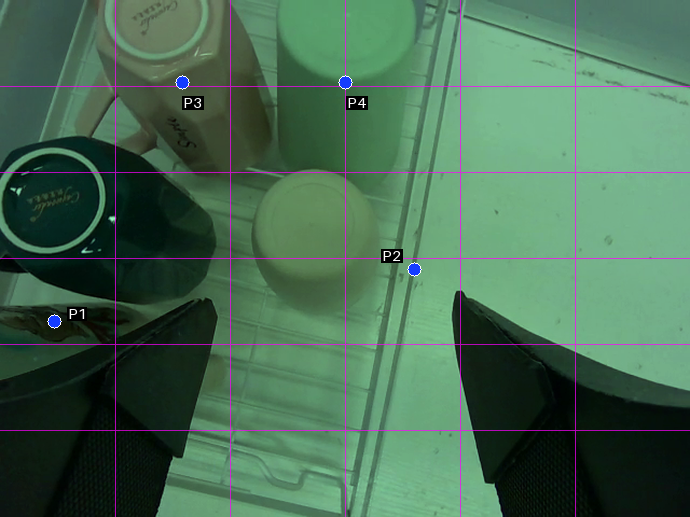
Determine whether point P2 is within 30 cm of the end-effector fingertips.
yes

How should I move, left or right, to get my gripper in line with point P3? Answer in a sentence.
For point P3, it's left.

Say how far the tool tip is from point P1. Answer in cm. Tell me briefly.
Around 13.7 cm to point P1.

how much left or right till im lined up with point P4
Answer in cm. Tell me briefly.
0.6 cm right, more or less.

